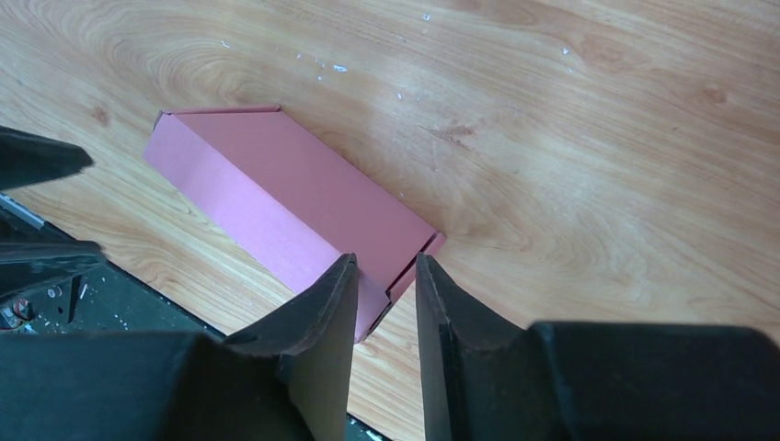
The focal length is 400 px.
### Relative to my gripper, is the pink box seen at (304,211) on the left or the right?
left

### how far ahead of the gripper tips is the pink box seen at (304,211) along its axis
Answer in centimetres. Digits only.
2.2

